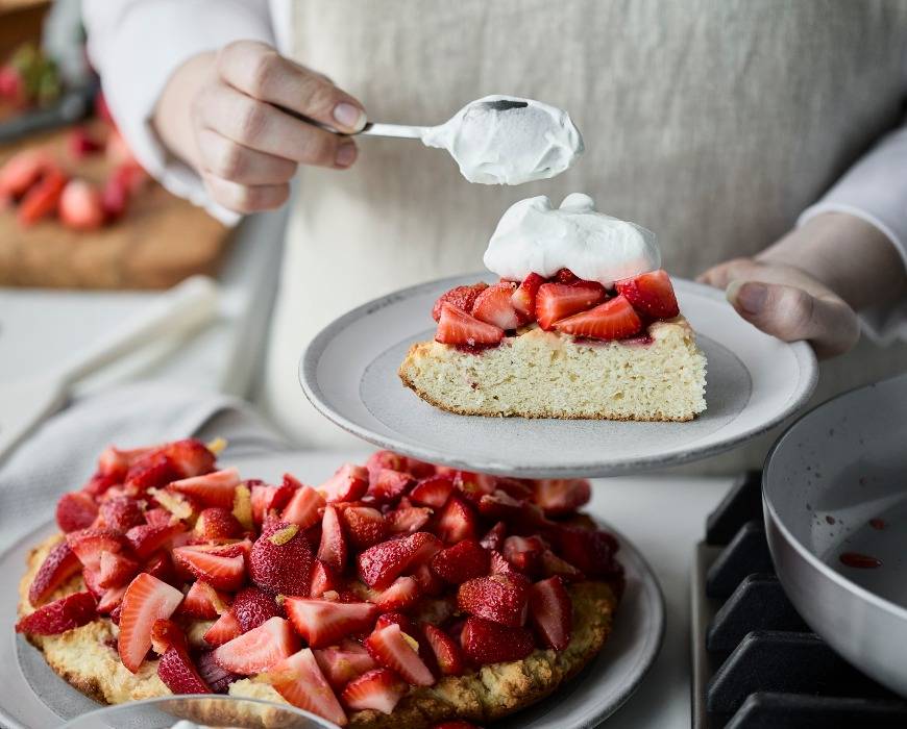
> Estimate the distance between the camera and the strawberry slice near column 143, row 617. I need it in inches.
26.2 in
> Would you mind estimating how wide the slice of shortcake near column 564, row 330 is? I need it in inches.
4.4 in
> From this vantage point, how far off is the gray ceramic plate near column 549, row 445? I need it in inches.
25.9 in
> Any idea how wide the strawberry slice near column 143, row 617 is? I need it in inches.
0.8 in
